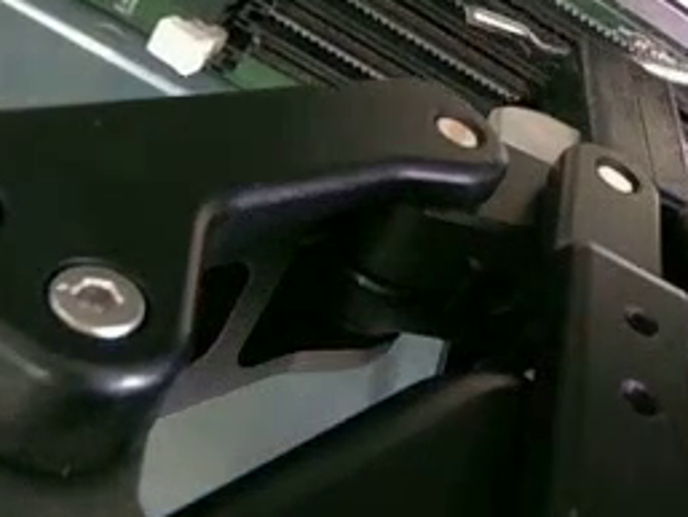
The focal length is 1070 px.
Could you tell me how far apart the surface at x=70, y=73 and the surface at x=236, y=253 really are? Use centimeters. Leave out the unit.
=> 9.8
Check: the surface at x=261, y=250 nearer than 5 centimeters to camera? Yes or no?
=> no
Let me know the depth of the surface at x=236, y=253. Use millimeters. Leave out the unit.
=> 94
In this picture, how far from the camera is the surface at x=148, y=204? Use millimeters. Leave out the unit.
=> 86
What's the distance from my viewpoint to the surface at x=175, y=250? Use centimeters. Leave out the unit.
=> 8.3
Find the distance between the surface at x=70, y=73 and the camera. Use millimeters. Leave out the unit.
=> 181
